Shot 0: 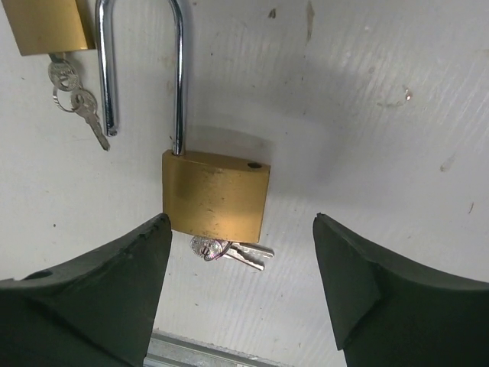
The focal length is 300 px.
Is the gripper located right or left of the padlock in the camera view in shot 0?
right
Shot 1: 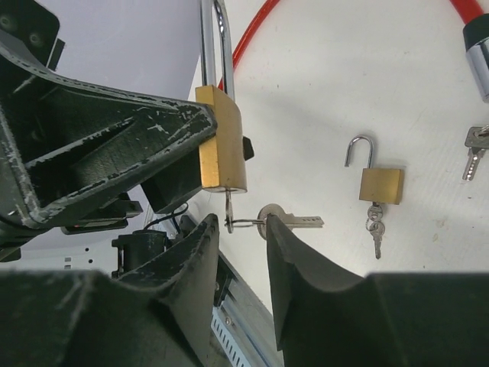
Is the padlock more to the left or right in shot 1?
right
